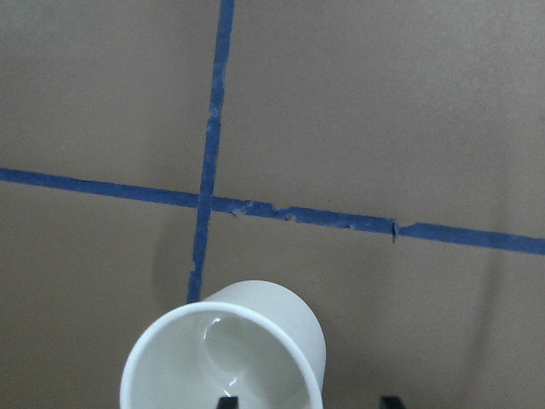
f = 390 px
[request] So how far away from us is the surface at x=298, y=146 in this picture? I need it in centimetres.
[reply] 25.8
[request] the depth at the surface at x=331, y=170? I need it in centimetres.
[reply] 25.4
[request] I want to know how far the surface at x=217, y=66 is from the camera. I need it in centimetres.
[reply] 27.0
